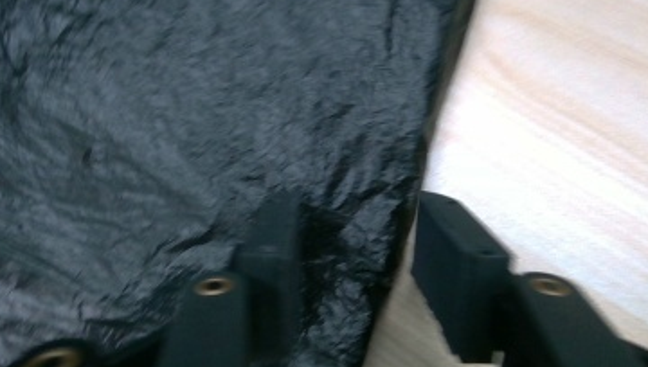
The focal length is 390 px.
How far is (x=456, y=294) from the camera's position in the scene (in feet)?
0.24

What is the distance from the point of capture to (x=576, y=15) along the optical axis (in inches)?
6.16

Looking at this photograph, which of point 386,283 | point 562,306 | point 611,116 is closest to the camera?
point 562,306

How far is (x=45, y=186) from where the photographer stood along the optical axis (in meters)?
0.15

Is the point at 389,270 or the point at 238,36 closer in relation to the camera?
the point at 389,270

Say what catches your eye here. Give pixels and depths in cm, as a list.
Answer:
- bag (166, 134): 14.9 cm

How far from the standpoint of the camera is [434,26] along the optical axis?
0.486ft

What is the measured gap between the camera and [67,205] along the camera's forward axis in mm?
148

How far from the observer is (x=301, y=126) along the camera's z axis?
0.461ft

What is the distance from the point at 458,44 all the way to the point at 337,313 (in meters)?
0.11

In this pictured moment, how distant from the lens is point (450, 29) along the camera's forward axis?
0.485ft

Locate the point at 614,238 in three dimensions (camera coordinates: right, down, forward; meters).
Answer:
(0.099, 0.019, 0.131)

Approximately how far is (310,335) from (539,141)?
0.352 feet

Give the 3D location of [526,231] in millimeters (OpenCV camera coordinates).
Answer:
(70, 16, 134)

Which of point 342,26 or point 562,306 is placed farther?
point 342,26

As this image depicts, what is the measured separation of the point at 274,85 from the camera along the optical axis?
14.8 cm

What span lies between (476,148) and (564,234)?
0.137 ft

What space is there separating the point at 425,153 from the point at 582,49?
82 millimetres
